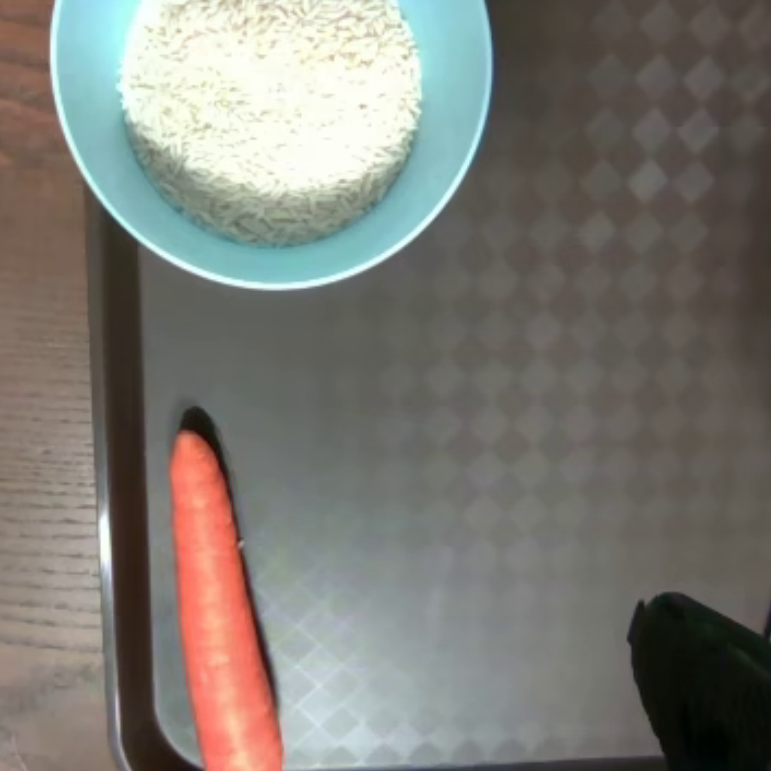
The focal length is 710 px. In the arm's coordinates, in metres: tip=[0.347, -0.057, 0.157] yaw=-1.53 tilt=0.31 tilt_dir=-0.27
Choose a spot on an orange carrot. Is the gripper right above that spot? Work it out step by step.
Orange carrot: pixel (228, 684)
Where the gripper would land: (257, 401)
Error right in the picture ≈ -0.011 m
Error up in the picture ≈ -0.098 m
Picture right, in the arm's axes = (cos(yaw), sin(yaw)) = (cos(-1.53), sin(-1.53)) = (0.041, -0.999)
Picture up, in the arm's axes = (-sin(yaw), cos(yaw)) = (0.999, 0.041)
Move = error right * picture right + error up * picture up = -0.011 * (0.041, -0.999) + (-0.098) * (0.999, 0.041) = (-0.098, 0.007) m
Goal = tip + move = (0.347, -0.057) + (-0.098, 0.007) = (0.249, -0.050) m
Distance to move = sqrt((-0.098)^2 + 0.007^2) = 0.098 m
Lined up (within 0.02 m)? 0.098 >= 0.02, so no
